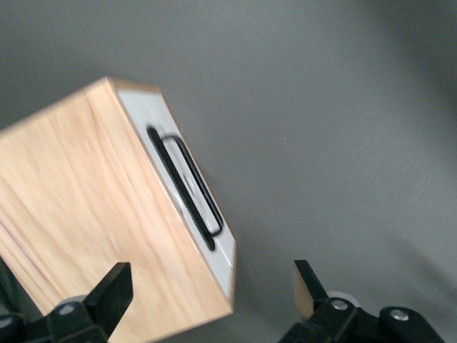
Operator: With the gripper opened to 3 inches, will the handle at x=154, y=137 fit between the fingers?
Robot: Yes
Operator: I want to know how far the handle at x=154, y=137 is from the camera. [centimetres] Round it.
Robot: 38 centimetres
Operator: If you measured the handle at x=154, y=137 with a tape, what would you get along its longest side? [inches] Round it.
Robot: 7 inches
